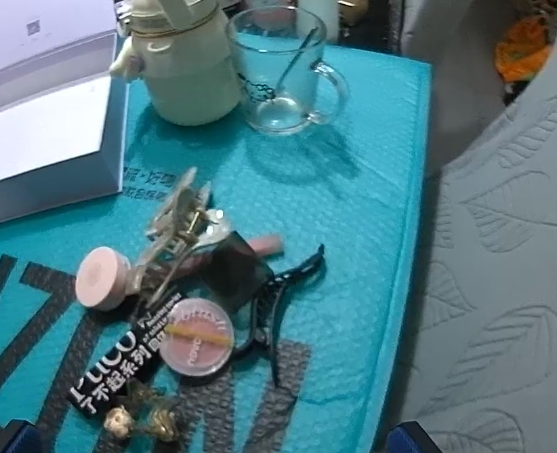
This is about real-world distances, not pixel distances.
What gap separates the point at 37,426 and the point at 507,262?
0.433 meters

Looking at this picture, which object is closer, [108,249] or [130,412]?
[130,412]

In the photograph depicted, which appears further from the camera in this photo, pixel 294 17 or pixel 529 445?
pixel 294 17

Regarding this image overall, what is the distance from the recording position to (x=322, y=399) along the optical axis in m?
0.272

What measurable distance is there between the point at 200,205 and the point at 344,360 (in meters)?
0.157

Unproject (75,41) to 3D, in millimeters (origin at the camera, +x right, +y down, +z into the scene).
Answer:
(-242, -247, 449)

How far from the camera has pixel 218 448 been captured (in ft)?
0.832

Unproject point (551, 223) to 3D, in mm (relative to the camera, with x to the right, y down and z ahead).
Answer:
(244, -14, 316)

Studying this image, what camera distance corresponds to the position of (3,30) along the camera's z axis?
1.420ft

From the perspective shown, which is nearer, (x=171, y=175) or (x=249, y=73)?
(x=249, y=73)

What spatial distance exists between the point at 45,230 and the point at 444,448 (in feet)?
1.386

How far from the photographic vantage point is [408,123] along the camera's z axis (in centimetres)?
41.7

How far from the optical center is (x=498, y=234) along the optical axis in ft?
1.246

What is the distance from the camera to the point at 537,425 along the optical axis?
0.744 ft

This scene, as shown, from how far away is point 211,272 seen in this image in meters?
0.307

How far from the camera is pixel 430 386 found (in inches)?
14.29

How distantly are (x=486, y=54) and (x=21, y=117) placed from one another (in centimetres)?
205.2

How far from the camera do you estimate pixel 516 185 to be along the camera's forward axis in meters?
0.382

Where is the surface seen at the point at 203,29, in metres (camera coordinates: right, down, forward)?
(-0.059, -0.176, 0.335)

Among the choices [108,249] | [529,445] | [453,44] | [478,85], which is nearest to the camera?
[529,445]

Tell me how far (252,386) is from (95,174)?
0.237 m

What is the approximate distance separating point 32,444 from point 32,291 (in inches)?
11.41

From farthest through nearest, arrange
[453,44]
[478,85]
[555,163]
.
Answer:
[453,44] > [478,85] > [555,163]
